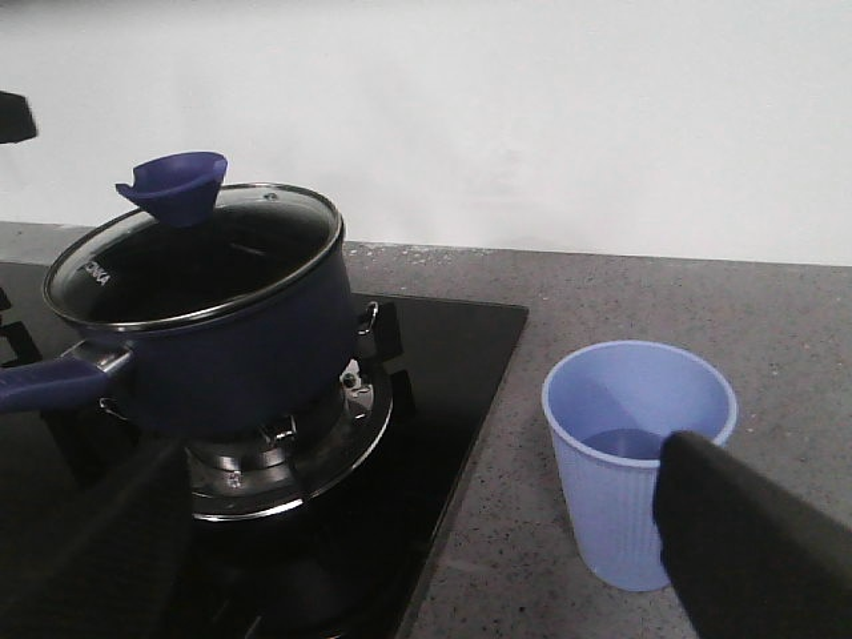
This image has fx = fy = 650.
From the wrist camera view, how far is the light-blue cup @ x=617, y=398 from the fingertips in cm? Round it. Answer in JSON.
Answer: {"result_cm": 23}
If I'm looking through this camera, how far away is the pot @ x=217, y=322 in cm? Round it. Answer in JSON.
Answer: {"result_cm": 30}
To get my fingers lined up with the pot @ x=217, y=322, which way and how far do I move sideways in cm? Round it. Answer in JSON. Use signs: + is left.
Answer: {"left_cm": 10}
